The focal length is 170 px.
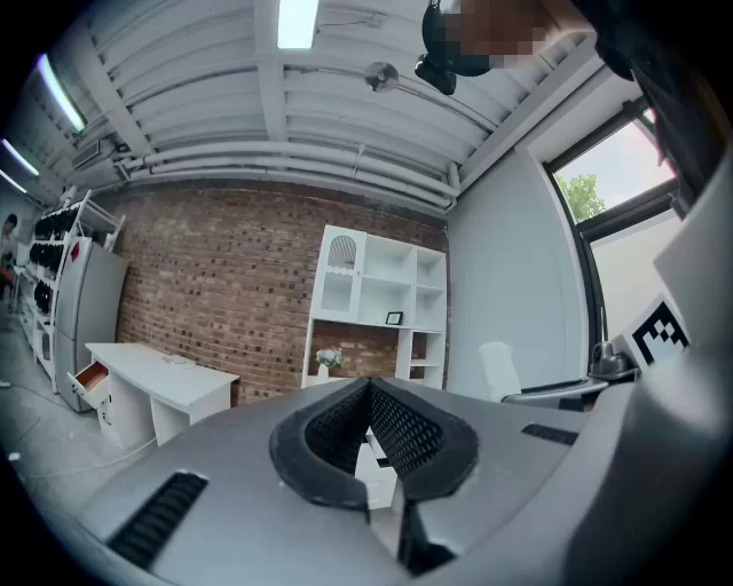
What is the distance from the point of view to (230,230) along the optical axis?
1.23 m

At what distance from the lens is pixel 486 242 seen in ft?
4.45

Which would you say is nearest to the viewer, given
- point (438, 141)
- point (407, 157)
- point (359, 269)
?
point (359, 269)

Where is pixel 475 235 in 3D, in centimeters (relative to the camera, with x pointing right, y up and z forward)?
(105.3, 54.4, 147.6)

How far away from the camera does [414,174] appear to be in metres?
1.29

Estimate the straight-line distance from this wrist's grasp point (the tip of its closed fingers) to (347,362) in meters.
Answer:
1.31

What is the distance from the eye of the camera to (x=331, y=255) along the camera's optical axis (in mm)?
1121

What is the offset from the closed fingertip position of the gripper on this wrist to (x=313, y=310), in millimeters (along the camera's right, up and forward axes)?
(-334, -65, 903)

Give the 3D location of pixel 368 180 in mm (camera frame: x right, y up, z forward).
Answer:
(8, 985, 1380)

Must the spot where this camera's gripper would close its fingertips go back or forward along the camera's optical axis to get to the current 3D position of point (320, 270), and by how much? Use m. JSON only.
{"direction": "forward", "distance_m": 0.960}

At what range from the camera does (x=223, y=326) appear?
1.09m

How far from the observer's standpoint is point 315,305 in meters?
1.02

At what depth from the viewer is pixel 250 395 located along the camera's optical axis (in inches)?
41.33

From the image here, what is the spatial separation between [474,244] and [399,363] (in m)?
1.30

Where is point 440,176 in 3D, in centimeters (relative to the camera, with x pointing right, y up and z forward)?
(82.7, 129.8, 166.5)

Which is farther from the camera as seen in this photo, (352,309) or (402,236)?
(402,236)

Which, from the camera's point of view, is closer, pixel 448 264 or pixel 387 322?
pixel 387 322

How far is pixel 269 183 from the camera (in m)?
1.41

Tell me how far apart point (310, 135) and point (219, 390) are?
2196 millimetres

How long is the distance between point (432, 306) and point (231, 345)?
162.7cm

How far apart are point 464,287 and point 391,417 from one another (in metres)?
1.75

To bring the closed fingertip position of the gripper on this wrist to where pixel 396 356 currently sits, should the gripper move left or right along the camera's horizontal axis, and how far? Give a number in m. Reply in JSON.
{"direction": "right", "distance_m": 0.245}

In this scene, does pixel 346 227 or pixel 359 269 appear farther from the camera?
pixel 346 227

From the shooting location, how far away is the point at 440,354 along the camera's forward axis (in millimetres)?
1218

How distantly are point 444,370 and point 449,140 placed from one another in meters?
2.22

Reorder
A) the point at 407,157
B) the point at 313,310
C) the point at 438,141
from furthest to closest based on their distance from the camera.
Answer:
the point at 407,157, the point at 438,141, the point at 313,310

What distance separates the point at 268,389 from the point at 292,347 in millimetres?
386
